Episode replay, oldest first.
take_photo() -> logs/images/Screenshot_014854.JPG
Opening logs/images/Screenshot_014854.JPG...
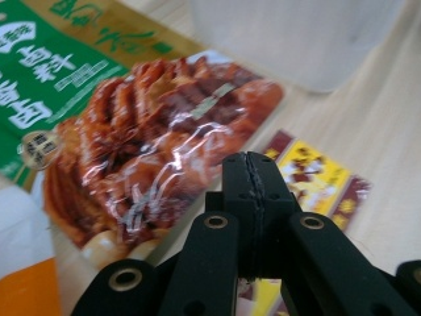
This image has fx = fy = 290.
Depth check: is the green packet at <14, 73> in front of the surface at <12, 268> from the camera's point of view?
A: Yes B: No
B
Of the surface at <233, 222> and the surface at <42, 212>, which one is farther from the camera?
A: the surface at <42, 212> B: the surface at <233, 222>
A
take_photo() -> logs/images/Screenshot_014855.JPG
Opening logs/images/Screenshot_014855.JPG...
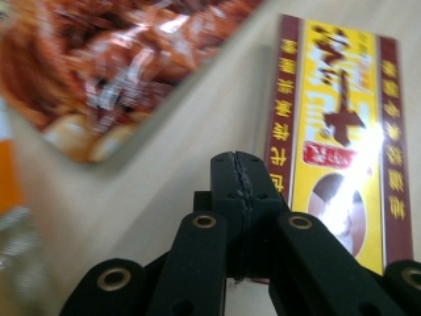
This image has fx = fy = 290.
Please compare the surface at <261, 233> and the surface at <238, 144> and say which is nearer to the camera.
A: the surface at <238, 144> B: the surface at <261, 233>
B
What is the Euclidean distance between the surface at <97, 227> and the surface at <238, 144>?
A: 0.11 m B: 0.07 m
B
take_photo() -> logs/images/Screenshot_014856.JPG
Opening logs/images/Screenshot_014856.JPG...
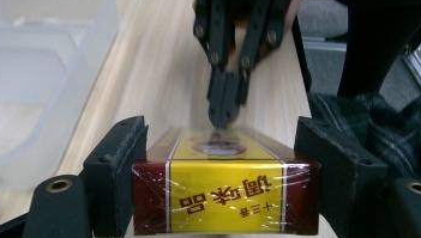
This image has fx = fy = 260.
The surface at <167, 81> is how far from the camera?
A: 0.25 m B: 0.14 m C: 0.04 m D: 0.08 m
A
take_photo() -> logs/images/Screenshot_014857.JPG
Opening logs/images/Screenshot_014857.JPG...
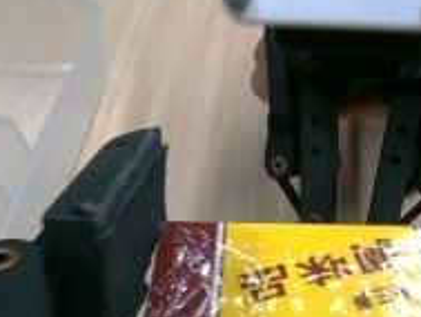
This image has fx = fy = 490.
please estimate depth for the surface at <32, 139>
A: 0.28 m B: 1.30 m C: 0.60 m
A
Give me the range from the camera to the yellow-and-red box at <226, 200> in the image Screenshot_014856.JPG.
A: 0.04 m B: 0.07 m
B
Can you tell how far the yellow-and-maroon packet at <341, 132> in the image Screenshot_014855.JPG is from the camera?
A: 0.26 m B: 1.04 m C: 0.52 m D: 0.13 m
D
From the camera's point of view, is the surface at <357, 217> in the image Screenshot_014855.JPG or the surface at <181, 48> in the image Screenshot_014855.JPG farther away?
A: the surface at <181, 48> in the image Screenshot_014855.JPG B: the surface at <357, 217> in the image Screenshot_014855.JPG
A
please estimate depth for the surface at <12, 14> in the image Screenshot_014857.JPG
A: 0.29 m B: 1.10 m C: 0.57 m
A
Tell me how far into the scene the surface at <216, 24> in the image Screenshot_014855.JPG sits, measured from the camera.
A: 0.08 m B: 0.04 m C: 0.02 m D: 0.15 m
D
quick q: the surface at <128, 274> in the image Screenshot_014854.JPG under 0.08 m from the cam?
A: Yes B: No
A
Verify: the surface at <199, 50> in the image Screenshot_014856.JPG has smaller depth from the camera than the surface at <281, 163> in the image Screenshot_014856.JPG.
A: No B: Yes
A
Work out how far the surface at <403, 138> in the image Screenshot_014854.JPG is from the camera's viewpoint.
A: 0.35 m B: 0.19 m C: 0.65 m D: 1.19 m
B
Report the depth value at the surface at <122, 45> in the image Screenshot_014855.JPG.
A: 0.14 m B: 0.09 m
A
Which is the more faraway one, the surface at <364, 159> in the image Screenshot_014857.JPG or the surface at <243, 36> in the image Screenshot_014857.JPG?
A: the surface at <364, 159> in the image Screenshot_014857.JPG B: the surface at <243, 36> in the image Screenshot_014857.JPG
B
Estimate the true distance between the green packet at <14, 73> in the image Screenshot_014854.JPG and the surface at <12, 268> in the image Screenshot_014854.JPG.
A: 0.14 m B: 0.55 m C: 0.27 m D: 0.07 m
A
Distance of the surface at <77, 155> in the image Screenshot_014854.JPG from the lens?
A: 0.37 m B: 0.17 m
B
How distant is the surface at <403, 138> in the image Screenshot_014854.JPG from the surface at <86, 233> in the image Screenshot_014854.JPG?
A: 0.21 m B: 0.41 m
A
